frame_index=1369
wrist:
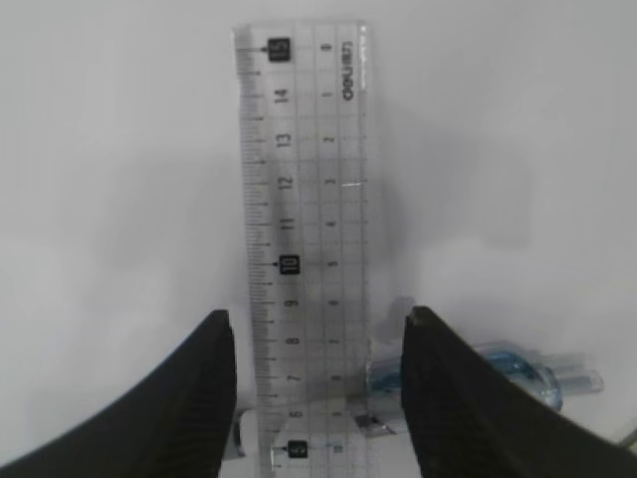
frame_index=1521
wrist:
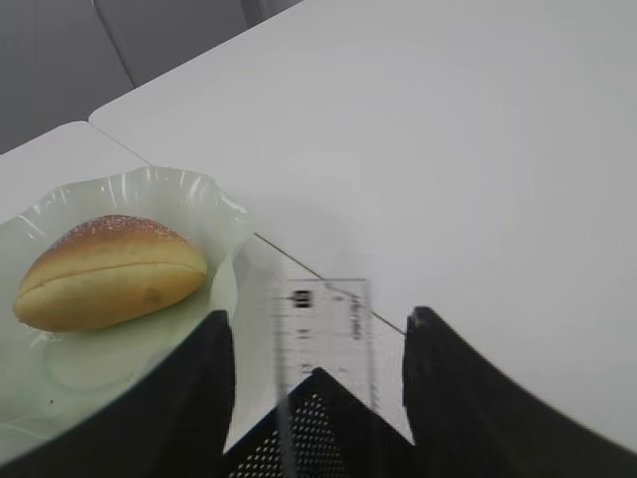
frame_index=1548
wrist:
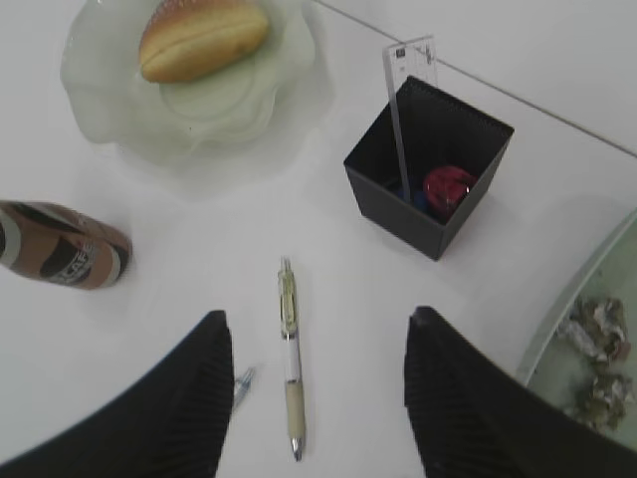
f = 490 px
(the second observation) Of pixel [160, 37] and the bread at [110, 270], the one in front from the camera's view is the bread at [110, 270].
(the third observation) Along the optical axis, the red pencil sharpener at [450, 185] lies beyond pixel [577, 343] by 48 mm.
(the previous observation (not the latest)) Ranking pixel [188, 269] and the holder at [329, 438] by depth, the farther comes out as pixel [188, 269].
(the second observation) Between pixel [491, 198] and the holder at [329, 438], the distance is 247 mm.
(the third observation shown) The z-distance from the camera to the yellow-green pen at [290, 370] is 366 mm.
